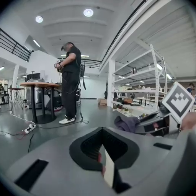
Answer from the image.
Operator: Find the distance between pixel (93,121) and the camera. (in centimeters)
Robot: roughly 119.7 centimetres
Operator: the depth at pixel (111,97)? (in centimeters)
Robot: roughly 264.0 centimetres
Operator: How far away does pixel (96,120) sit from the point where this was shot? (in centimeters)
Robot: roughly 127.4 centimetres
